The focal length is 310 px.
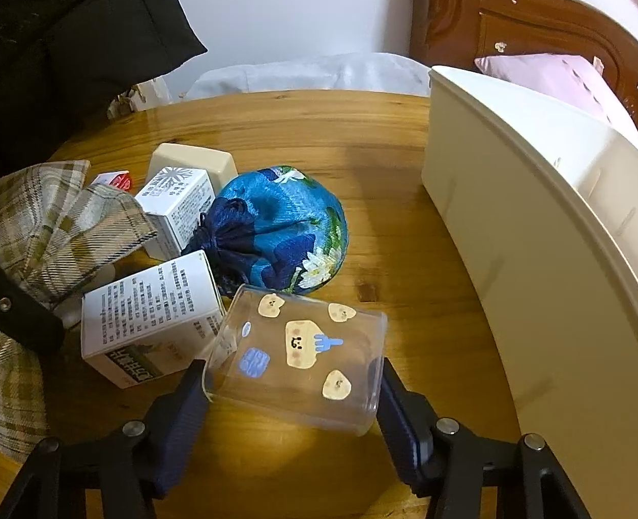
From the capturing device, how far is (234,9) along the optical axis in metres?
0.572

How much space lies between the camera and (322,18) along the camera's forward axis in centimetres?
60.3

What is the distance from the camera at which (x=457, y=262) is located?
0.563 ft

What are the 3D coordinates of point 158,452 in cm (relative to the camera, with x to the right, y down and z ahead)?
(-3.9, 4.8, 5.9)

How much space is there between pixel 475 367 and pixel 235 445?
11.4 cm

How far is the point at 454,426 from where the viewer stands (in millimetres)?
72

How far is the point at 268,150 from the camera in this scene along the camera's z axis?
9.91 inches

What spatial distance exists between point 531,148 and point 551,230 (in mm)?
31

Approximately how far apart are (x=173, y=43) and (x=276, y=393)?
417 mm

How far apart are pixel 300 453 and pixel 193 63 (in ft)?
2.888

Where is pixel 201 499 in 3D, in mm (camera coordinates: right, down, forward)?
(-44, 95, 91)

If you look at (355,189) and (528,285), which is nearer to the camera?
(528,285)

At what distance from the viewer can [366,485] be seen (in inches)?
3.86

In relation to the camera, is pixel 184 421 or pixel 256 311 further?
pixel 256 311

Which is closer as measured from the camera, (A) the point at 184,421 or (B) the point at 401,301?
(A) the point at 184,421

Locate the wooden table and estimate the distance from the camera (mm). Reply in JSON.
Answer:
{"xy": [388, 189], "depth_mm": 216}

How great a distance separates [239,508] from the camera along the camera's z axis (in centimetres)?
9.0

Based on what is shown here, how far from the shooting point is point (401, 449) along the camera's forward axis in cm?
7.3
